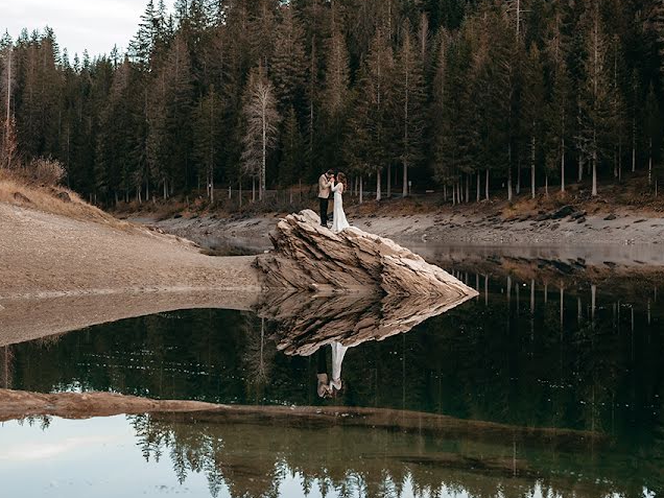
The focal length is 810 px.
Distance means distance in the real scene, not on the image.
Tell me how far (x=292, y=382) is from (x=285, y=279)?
17.1m

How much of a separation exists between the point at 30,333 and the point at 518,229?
53560 millimetres

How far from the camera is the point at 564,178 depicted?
76.4 meters

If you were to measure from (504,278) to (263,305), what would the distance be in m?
14.1

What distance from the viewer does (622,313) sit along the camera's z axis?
25836mm

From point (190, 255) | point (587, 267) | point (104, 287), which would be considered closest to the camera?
point (104, 287)

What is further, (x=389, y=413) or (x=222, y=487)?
(x=389, y=413)

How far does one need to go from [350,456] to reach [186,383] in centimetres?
608

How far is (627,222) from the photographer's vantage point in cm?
6303

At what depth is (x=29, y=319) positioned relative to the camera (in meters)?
23.0

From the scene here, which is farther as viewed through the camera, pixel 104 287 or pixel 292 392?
pixel 104 287

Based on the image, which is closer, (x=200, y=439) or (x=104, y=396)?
(x=200, y=439)

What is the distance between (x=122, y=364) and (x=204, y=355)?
225 cm

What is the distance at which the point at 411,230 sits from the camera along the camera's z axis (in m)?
74.7

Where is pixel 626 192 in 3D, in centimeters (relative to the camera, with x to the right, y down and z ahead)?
(2523, -483, 6954)

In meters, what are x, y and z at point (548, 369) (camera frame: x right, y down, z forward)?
(4.61, 2.55, 17.38)

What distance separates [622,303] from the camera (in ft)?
93.2

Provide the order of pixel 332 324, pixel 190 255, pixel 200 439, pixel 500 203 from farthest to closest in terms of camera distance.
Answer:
pixel 500 203, pixel 190 255, pixel 332 324, pixel 200 439

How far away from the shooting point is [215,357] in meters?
19.0

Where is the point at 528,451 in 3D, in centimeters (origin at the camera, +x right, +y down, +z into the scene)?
(267, 275, 1110)

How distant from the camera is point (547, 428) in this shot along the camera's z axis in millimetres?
12363

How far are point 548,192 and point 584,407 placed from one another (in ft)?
209

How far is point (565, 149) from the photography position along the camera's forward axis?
74301mm
